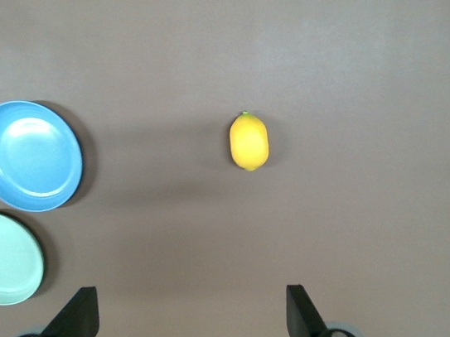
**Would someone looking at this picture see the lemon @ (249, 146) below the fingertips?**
No.

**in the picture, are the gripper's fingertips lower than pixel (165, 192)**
Yes.

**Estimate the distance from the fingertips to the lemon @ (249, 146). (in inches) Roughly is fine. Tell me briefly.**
I'd put it at 13 inches.

